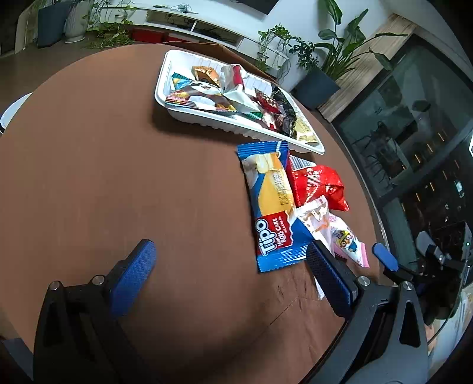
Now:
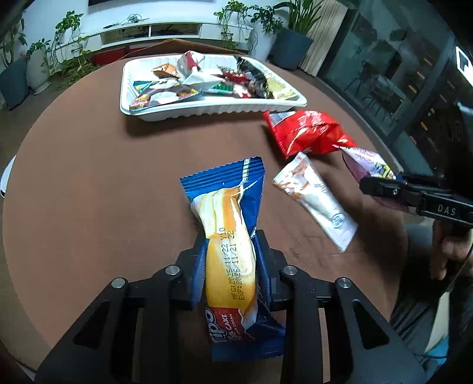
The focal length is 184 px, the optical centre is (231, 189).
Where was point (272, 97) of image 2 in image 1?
[295, 136]
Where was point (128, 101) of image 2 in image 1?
[164, 91]
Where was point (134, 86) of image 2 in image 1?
[173, 78]
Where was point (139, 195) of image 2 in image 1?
[148, 194]
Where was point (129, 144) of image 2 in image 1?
[150, 136]
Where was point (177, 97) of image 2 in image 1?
[215, 108]
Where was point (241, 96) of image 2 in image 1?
[268, 126]
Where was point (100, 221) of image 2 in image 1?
[99, 206]
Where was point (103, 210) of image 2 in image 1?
[105, 195]
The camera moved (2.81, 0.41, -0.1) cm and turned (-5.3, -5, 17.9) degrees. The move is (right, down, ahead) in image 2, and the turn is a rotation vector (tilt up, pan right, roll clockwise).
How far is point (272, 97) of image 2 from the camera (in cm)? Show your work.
Match in image 1: (295, 136)
Lens distortion: too large to triangulate
Depth ≈ 27.4 cm
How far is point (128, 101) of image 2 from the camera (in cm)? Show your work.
Match in image 1: (164, 91)
Lens distortion: too large to triangulate
Depth ≈ 16.7 cm
